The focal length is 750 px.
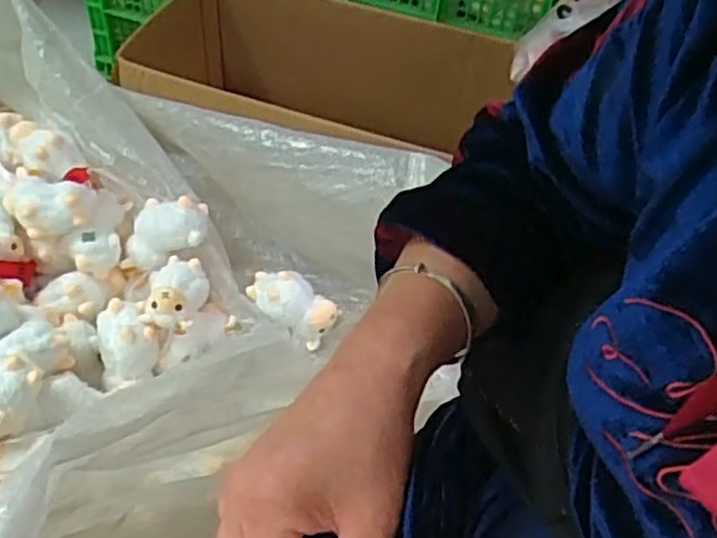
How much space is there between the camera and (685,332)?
0.962 feet

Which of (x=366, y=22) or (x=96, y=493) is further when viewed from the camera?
(x=366, y=22)

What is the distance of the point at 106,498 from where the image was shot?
0.72 metres

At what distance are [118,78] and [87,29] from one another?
430mm

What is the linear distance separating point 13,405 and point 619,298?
622mm

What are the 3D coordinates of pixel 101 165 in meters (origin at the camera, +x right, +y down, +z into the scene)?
(-0.337, -0.136, 0.982)

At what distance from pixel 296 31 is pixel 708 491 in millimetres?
965

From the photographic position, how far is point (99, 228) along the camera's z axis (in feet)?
3.04

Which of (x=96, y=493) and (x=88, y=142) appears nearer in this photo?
(x=96, y=493)

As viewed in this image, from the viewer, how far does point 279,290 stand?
943mm

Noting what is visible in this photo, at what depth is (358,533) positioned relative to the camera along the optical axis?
32.5cm

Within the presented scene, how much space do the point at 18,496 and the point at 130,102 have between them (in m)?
0.63

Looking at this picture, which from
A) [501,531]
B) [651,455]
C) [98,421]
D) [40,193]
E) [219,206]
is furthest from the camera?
[219,206]

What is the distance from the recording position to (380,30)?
3.615ft

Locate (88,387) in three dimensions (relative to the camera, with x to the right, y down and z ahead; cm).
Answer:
(-30.2, 13.3, 83.7)

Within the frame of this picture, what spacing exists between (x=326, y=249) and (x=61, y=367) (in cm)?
34.7

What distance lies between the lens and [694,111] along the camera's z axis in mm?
301

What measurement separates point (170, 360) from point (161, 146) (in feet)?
0.98

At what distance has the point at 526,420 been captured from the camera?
44.7 cm

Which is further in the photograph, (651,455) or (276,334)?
(276,334)

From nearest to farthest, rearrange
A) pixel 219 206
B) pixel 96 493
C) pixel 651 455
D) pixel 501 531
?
pixel 651 455
pixel 501 531
pixel 96 493
pixel 219 206

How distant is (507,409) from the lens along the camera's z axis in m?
0.46

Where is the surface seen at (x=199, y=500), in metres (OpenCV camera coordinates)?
(-0.147, 0.214, 0.691)
